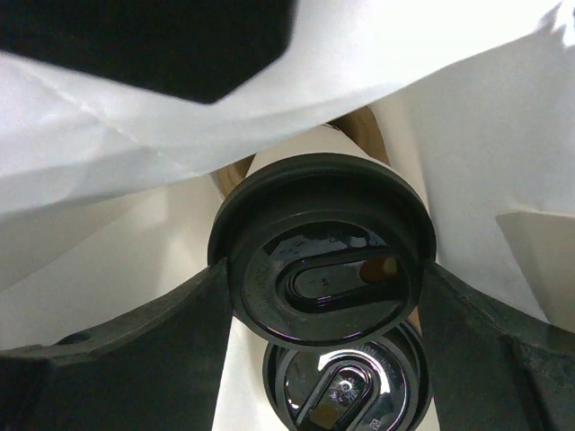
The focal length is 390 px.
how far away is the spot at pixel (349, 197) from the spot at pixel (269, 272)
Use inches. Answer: 1.5
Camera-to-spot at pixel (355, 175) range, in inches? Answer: 5.2
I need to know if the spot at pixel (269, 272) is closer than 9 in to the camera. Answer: Yes
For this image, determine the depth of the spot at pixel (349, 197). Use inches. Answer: 5.0
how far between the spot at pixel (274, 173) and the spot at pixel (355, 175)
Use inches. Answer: 1.1
